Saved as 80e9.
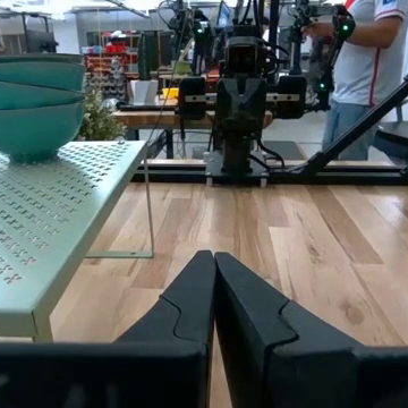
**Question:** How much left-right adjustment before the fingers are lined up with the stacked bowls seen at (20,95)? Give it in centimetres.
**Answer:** 15.6 to the left

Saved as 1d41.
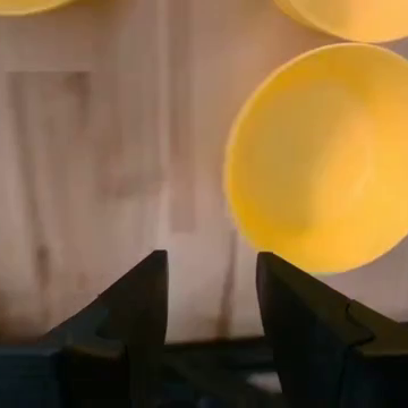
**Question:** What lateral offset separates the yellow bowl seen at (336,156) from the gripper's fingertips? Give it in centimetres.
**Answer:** 9.1 to the right

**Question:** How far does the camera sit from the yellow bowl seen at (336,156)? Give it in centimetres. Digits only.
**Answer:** 24.7

